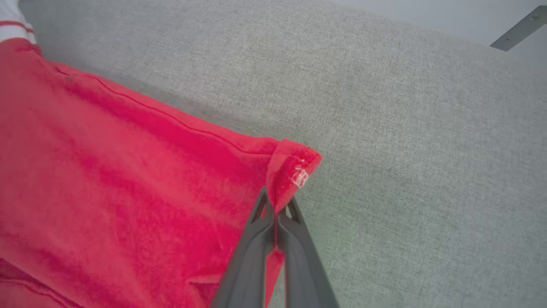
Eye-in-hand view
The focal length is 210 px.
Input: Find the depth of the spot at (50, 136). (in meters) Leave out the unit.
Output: 0.165
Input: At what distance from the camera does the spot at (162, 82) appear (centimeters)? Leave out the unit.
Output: 18.3
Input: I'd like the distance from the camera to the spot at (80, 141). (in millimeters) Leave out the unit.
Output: 163
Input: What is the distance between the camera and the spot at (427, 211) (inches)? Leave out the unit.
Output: 6.0
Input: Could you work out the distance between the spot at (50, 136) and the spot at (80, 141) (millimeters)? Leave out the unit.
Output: 29
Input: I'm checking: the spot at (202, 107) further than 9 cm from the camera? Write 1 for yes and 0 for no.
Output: 1
